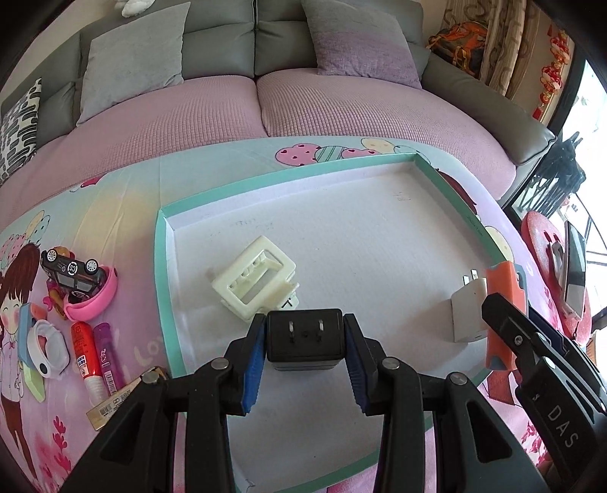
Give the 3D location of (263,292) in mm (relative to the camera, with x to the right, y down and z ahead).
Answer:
(-24, 19, 145)

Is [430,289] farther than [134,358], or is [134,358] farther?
[430,289]

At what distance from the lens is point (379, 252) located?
7.63 inches

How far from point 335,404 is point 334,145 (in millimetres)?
294

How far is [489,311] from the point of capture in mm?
101

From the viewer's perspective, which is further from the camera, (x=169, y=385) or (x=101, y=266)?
(x=101, y=266)

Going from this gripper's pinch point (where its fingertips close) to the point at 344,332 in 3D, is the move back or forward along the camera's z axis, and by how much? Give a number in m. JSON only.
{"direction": "back", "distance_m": 0.021}

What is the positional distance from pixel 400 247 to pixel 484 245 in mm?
103

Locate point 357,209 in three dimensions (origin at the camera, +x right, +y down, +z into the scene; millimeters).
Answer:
(54, -50, 218)

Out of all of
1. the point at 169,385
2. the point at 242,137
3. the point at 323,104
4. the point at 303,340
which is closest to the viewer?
the point at 169,385

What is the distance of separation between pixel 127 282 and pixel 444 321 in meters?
0.277

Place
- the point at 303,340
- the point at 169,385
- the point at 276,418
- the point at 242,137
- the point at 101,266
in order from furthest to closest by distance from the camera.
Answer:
1. the point at 242,137
2. the point at 101,266
3. the point at 276,418
4. the point at 303,340
5. the point at 169,385

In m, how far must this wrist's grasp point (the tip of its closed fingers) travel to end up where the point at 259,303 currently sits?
0.030

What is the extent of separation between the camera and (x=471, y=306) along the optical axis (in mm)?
140

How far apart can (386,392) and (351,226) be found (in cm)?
15.9

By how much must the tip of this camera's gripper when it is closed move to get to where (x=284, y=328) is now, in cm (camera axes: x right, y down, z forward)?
(-0.8, -0.3, -2.2)

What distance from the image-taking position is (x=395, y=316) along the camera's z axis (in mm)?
166

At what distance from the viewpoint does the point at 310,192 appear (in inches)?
8.85

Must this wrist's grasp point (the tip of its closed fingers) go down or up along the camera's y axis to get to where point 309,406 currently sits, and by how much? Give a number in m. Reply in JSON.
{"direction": "down", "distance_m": 0.060}

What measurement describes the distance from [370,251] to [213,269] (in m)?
0.131

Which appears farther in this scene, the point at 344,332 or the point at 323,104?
the point at 323,104

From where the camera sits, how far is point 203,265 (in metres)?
0.178

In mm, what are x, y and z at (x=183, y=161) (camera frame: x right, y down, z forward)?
(-154, -129, 254)

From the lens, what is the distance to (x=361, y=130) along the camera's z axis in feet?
1.198

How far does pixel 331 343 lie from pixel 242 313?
0.196 feet

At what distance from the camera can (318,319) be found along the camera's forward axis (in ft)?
0.362

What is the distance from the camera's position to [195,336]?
14.9 cm
